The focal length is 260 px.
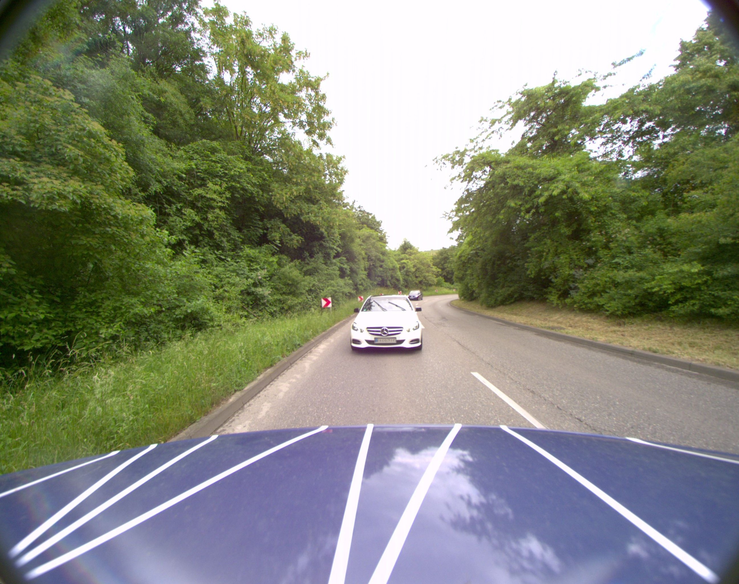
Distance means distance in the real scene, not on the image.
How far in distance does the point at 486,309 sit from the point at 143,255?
1912 centimetres

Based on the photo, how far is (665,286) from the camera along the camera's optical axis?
663 cm

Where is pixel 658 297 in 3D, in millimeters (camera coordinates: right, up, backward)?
(7807, -66, -7036)

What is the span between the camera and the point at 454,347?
7.65 metres

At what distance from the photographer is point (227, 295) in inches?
333

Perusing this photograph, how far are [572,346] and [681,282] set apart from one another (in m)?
2.74

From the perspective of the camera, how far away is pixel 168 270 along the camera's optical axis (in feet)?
16.3

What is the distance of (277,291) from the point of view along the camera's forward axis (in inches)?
456

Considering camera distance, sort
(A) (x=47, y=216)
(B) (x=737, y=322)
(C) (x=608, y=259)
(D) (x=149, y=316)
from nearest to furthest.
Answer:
1. (A) (x=47, y=216)
2. (D) (x=149, y=316)
3. (B) (x=737, y=322)
4. (C) (x=608, y=259)

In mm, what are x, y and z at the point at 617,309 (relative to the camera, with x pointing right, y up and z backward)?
(7549, -454, -7961)

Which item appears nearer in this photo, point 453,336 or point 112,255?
point 112,255

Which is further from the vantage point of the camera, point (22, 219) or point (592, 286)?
point (592, 286)

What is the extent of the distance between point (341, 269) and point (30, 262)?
19.8 m

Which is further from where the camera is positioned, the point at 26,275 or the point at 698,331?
the point at 698,331

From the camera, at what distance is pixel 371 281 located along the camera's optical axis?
34519mm

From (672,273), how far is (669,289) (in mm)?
421

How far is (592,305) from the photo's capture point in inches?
362

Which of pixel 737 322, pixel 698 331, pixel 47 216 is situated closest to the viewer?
pixel 47 216

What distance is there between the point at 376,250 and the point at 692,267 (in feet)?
101

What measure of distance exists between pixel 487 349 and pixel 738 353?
14.8 ft

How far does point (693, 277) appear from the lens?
19.2 ft

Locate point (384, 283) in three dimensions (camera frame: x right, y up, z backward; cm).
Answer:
(225, 199, -4368)

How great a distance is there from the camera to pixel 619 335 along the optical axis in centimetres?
751
